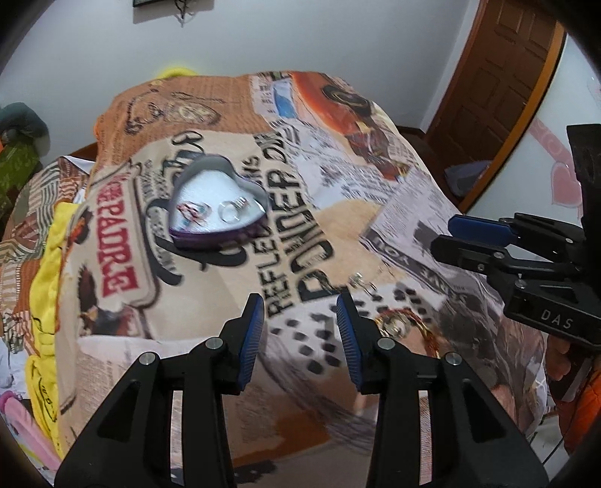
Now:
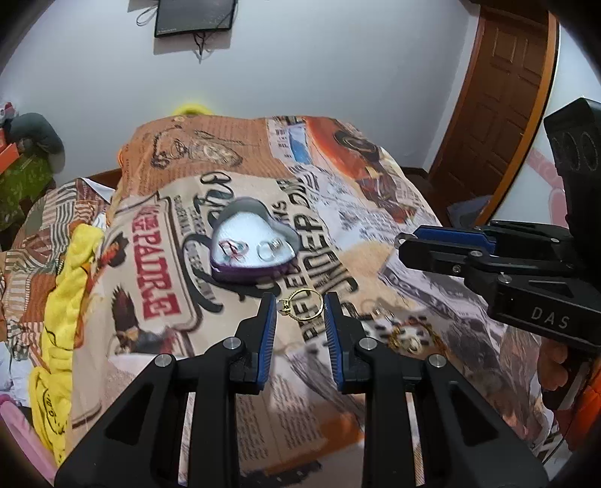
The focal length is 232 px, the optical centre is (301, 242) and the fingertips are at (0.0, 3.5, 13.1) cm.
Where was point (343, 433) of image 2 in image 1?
[303, 432]
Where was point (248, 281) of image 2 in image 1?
[211, 247]
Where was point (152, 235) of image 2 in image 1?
[115, 206]
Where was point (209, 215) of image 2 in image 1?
[174, 177]
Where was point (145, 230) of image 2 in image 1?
[109, 201]
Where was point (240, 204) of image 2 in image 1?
[204, 161]
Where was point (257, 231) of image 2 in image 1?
[222, 190]
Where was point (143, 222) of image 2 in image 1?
[108, 193]
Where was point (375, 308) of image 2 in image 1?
[353, 278]
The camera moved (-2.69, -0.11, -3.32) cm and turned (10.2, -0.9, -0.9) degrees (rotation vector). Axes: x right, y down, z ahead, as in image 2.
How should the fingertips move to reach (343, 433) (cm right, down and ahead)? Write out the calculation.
Match in image 1: (303, 432)
Lens distortion: large, but it has little effect on this depth
Corrected for the turn = (303, 432) rotated by (-10.2, 0.9, 0.9) degrees = (303, 514)
Parallax in y = 514 - 433 = 81 px
Pixels from centre = 514 - 242 = 272 px
Depth = (focal length · move down - pixels from centre · move ahead) / parallax = (232 · (-0.11) - 272 · (-3.32)) / 81 = (-25.52 - (-903.04)) / 81 = 877.52 / 81 = 10.8 cm
Right of the camera ≈ 2.7 cm
Down from the camera ≈ 12.2 cm
From the fingertips = (right, down, depth) - fingertips = (2.7, 12.2, 10.8) - (0.0, 3.5, 13.1) = (2.7, 8.7, -2.3) cm
If I closed now, would that point be between the fingertips? no
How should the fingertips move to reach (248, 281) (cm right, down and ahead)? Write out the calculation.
Match in image 1: (211, 247)
Lens distortion: too large to triangulate
Depth ≈ 24.3 cm
Right of the camera ≈ -5.7 cm
Down from the camera ≈ 4.3 cm
From the fingertips = (right, down, depth) - fingertips = (-5.7, 4.3, 24.3) - (0.0, 3.5, 13.1) = (-5.7, 0.8, 11.2) cm
If I closed now, would that point be between the fingertips? no
